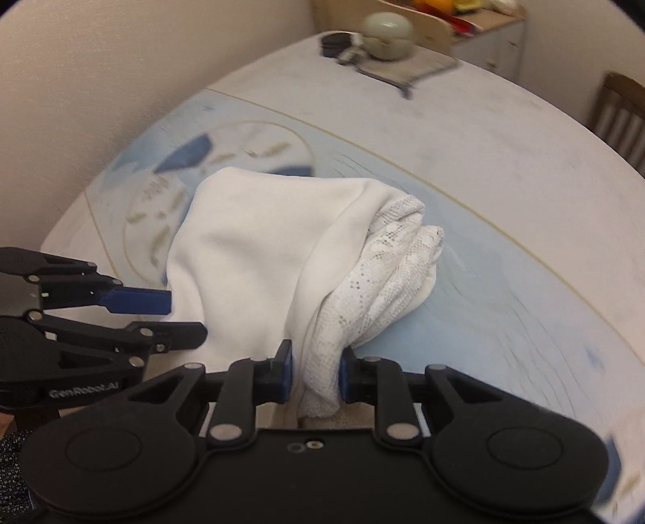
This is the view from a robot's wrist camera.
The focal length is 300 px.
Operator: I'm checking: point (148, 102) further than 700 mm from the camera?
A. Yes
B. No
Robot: B. No
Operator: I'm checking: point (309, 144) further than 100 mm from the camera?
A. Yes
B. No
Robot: A. Yes
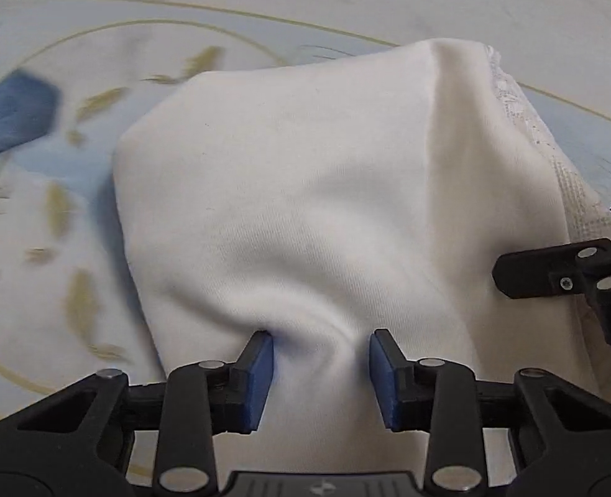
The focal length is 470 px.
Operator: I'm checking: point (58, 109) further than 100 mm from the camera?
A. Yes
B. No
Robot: A. Yes
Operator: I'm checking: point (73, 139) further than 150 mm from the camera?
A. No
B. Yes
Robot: B. Yes
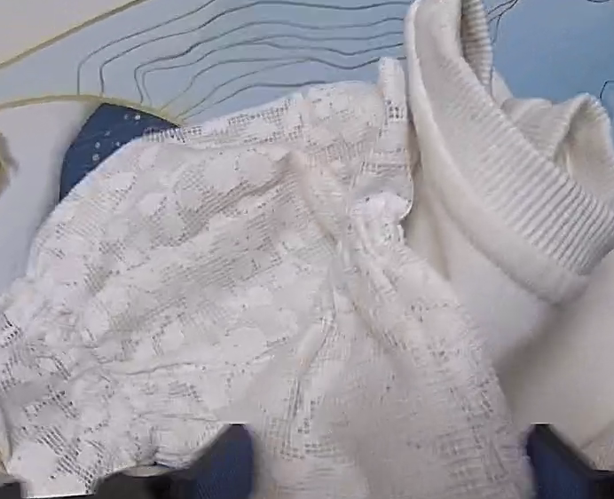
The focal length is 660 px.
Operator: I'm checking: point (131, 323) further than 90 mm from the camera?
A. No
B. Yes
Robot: B. Yes
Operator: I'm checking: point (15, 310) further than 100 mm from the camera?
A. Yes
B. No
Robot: A. Yes
